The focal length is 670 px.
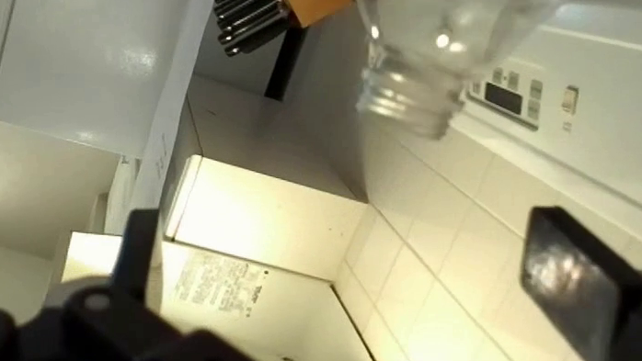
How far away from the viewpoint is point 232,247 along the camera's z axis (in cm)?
109.0

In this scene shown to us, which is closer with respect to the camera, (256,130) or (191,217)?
(191,217)

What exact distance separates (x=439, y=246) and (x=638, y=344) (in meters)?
0.80

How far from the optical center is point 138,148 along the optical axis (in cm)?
177.8

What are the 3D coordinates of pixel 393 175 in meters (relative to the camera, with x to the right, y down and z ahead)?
(0.107, -0.008, 1.054)

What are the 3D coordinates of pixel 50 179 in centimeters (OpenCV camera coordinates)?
(-104.6, -0.1, 249.8)

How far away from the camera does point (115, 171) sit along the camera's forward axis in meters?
2.58

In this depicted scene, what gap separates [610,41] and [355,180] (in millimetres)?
678

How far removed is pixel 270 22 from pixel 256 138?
0.788 ft

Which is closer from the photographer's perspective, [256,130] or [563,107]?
[563,107]

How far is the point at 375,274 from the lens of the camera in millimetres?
1023

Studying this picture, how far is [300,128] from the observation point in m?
1.51

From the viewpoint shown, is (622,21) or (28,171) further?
(28,171)

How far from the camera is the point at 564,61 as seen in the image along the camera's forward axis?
57.8 centimetres

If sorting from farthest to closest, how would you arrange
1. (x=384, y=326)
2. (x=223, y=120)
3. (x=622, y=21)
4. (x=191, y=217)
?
(x=223, y=120), (x=191, y=217), (x=384, y=326), (x=622, y=21)

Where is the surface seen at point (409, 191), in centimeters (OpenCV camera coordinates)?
(12.3, 1.5, 99.3)

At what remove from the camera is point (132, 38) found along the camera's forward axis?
5.577 feet

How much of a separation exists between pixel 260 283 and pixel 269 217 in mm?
120

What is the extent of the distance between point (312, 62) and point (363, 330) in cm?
76.9

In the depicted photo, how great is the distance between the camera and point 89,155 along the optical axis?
2.53 metres

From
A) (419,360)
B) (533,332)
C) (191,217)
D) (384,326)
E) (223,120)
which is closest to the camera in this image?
(533,332)

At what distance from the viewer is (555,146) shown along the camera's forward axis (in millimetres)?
599
